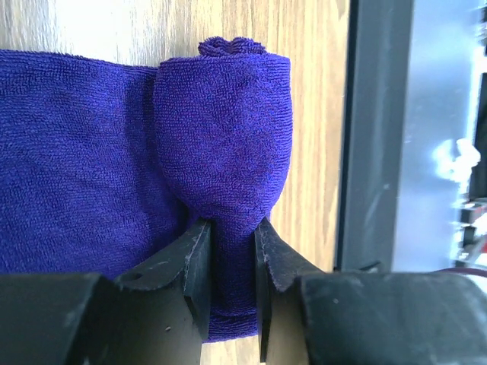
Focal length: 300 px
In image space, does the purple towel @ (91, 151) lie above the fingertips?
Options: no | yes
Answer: yes
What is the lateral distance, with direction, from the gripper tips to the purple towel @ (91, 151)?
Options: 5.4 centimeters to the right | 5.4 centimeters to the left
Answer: 5.4 centimeters to the left
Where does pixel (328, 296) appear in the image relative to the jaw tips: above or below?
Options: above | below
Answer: below
